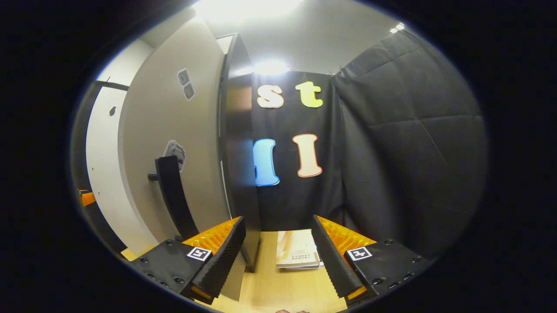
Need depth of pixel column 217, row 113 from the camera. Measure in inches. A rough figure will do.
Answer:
11
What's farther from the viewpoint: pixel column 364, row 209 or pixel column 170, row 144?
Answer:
pixel column 364, row 209
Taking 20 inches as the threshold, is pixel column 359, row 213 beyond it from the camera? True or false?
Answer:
true
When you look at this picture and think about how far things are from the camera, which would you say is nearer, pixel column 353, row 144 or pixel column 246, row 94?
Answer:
pixel column 246, row 94
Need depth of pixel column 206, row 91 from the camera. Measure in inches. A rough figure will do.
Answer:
9
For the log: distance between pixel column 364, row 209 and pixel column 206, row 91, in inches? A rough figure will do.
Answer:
36
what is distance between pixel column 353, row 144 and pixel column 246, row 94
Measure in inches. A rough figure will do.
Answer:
28
